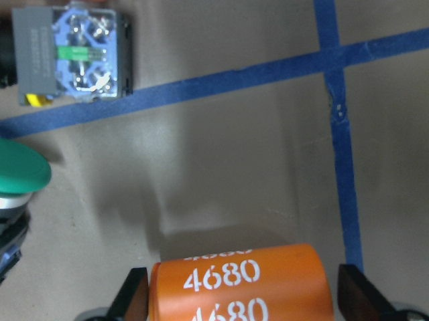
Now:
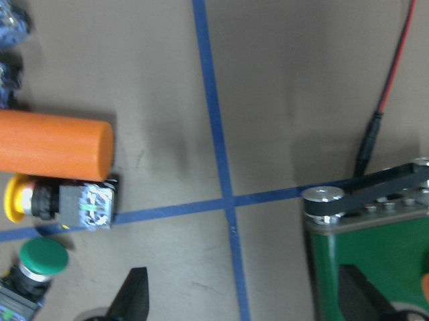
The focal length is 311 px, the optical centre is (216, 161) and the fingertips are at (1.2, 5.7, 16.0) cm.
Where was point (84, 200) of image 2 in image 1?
[65, 39]
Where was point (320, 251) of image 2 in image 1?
out of view
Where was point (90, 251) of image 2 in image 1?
[90, 164]
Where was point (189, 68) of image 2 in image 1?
out of view
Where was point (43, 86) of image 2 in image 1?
out of view
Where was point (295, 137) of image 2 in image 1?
out of view
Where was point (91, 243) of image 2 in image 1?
[91, 150]
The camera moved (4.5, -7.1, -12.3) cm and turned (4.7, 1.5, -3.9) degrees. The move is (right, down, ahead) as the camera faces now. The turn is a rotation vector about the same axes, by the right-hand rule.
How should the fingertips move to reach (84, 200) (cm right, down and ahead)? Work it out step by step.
Match in image 1: (65, 39)
Lens distortion: small
With the camera's turn undone = (65, 39) rotated by (-4.7, -1.5, 3.9) degrees = (67, 56)
Shift in y = 56 - 200 = -144 px
Pixels from centre = 56 - 161 = -105 px
Depth = (focal length * move down - pixels from centre * move ahead) / shift = (311 * (-7.1) - (-105) * (-12.3)) / (-144) = (-2208.1 - 1291.5) / (-144) = -3499.6 / (-144) = 24.3 cm
Right of the camera = (x - centre x) * depth / focal length = (84 - 216) * 24.3 / 311 = -10.3 cm
Down from the camera = (y - centre y) * depth / focal length = (200 - 161) * 24.3 / 311 = 3.0 cm
From the fingertips = (right, down, depth) - fingertips = (-10.3, 3.0, 24.3) - (1.2, 5.7, 16.0) = (-11.5, -2.7, 8.3) cm
Between the fingers? no
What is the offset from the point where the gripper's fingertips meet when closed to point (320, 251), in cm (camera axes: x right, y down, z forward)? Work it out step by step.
Match in image 1: out of view, so can't triangulate
Depth by eye: about 22.3 cm
Right of the camera = (x - centre x) * depth / focal length = (320 - 216) * 22.3 / 311 = 7.5 cm
Down from the camera = (y - centre y) * depth / focal length = (251 - 161) * 22.3 / 311 = 6.5 cm
From the fingertips = (right, down, depth) - fingertips = (7.5, 6.5, 22.3) - (1.2, 5.7, 16.0) = (6.3, 0.8, 6.3) cm
Between the fingers? no
